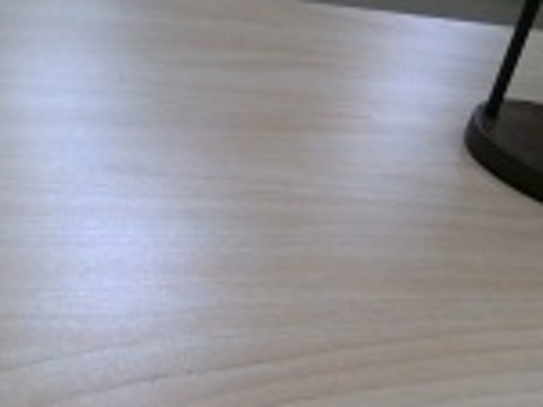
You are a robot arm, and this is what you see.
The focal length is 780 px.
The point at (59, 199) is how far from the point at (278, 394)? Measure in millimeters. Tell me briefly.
Looks like 102 millimetres.
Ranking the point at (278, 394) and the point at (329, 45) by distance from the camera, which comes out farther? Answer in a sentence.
The point at (329, 45) is the farther one.
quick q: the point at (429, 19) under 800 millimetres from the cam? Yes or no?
yes
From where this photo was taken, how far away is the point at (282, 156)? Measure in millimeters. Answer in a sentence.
It's about 319 millimetres away.
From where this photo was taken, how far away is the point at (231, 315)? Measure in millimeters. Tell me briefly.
Around 217 millimetres.
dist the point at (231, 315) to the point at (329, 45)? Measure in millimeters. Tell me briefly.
Around 288 millimetres, point to point.
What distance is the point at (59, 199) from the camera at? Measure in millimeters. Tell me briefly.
Depth: 249 millimetres.
